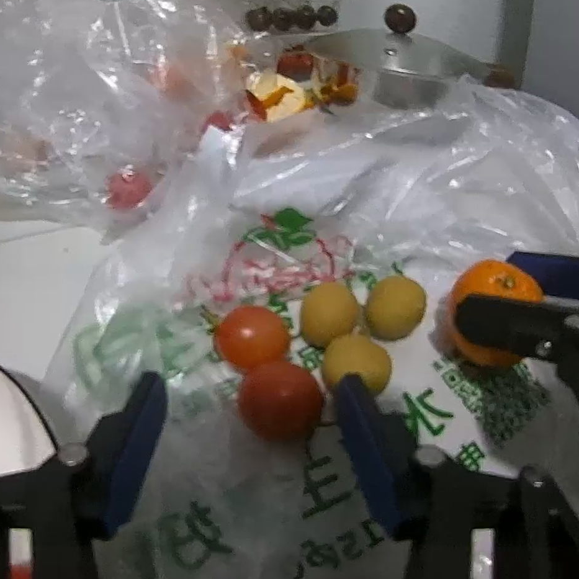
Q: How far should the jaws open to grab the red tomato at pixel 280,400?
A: 1.1in
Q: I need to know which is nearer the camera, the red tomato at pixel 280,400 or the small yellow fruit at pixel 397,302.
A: the red tomato
